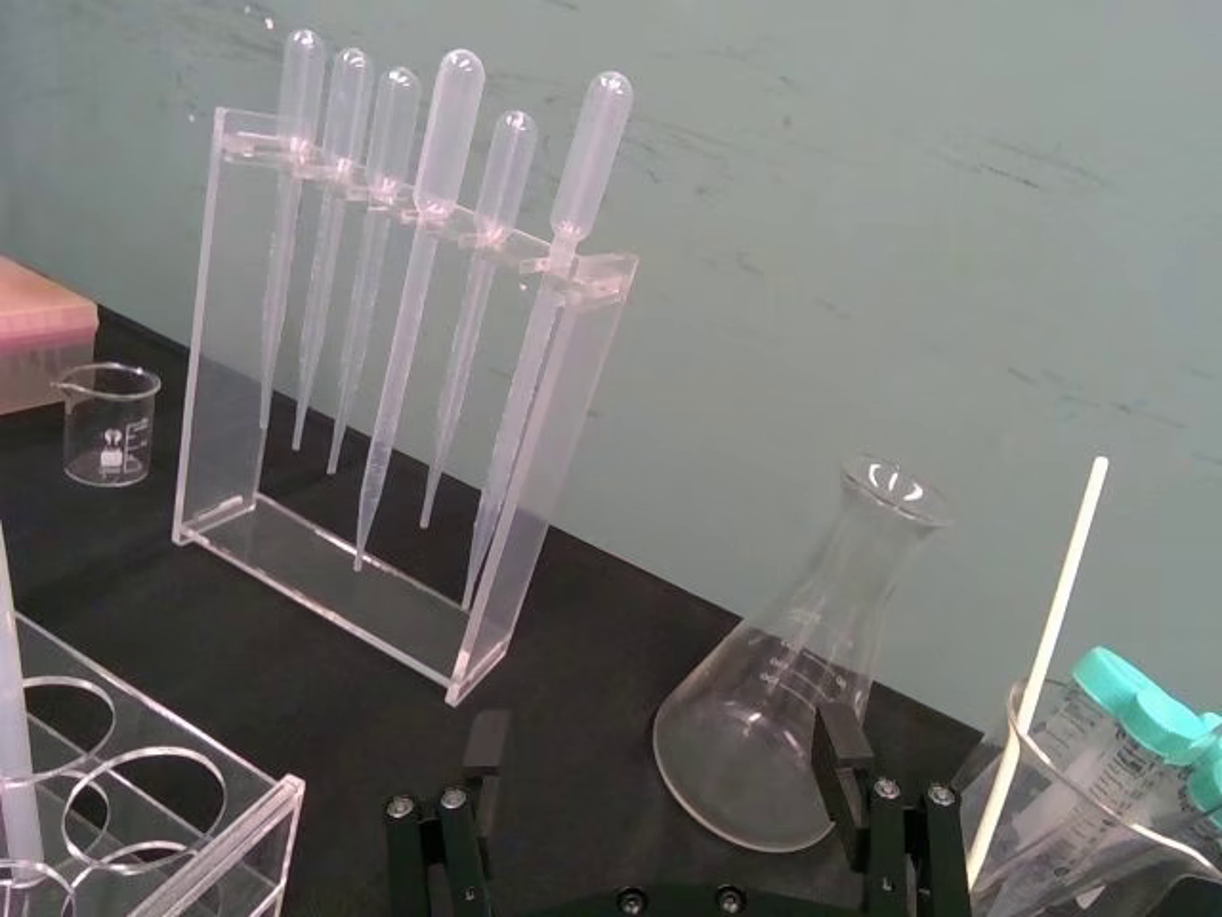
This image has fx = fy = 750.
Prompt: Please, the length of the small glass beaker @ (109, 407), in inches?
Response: 2.4 inches

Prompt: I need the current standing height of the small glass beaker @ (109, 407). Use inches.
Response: 1.9 inches

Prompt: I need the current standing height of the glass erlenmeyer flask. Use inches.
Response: 5.7 inches

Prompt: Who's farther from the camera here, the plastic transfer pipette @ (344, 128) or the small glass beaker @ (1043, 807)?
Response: the plastic transfer pipette

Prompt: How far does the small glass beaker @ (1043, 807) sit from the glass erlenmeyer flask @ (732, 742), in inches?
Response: 4.2 inches

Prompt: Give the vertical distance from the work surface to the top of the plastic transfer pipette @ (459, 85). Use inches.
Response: 9.0 inches

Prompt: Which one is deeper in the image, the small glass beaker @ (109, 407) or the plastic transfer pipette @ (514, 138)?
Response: the small glass beaker

